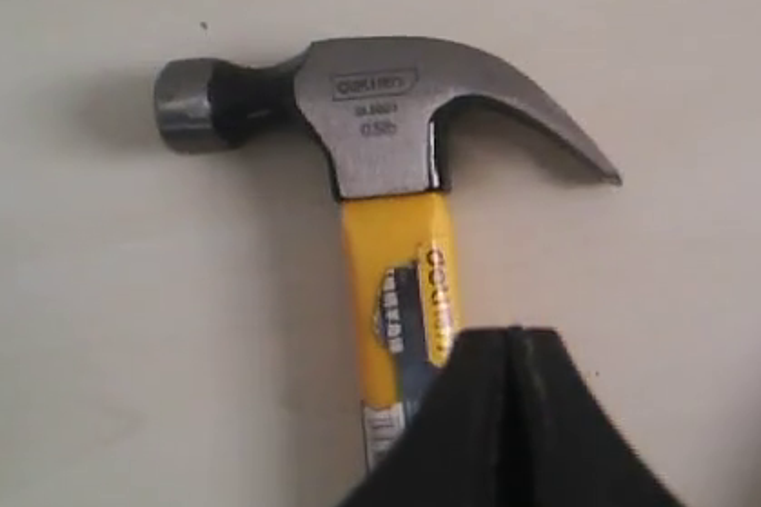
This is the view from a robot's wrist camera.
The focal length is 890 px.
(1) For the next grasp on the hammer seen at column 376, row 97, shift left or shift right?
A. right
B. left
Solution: B
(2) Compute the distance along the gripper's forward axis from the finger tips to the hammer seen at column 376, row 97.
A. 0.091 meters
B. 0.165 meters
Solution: A
